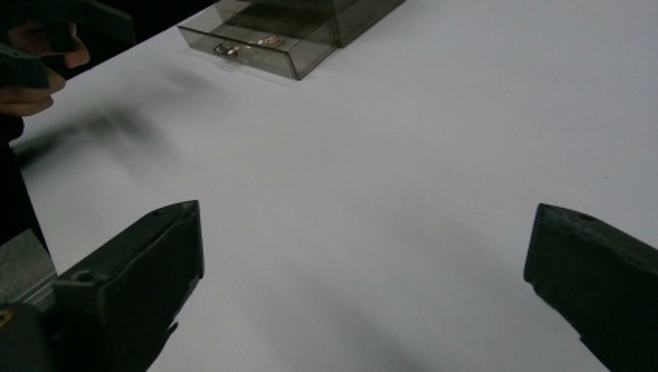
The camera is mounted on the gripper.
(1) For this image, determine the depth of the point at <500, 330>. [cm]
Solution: ~14.8 centimetres
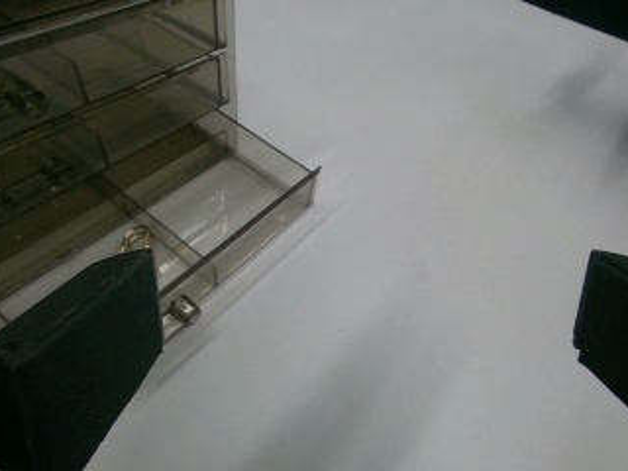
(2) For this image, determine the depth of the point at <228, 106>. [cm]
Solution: ~24.6 centimetres
